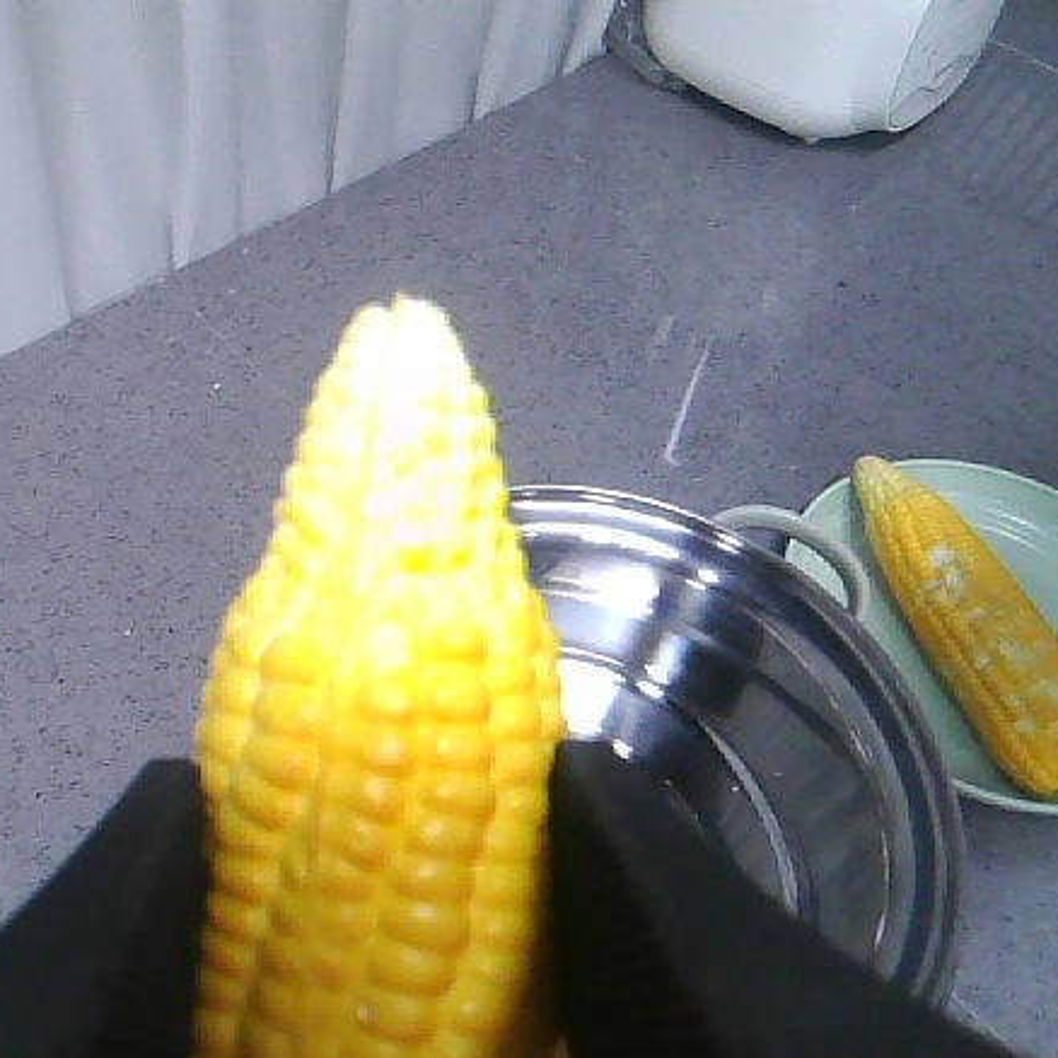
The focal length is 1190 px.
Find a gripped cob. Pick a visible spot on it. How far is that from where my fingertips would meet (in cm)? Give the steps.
Where the fingertips would meet: at (371, 825), depth ≈ 12.0 cm
Gripped cob: at (1035, 706), depth ≈ 49.8 cm
Forward = object depth - fingertip depth = 49.8 - 12.0 = 37.8 cm
Right of the fingertips ≈ 27.6 cm
Down from the fingertips ≈ 4.4 cm
Straight-line distance = √(forward² + right² + down²) = √(37.8² + 27.6² + 4.4²) = 47.0 cm
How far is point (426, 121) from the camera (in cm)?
78.0
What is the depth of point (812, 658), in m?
0.421
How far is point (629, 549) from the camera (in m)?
0.437
